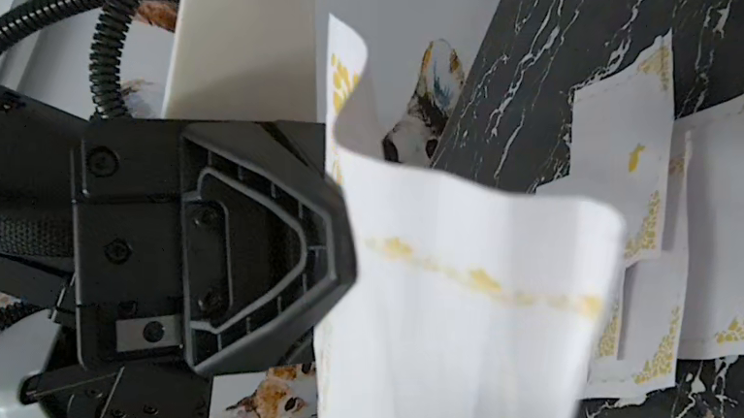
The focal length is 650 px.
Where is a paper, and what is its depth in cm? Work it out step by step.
Location: (742, 210)
Edge pixels: (734, 355), (737, 97)
Apparent span = sqrt((737 - 734)^2 + (355 - 97)^2) = 258 px
True span ≈ 14.2 cm
Distance from the camera = focal length * true span / apparent span = 650 * 14.2 / 258 = 35.8 cm
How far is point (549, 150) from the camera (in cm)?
53.4
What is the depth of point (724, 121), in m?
0.377
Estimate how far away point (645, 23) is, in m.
0.482
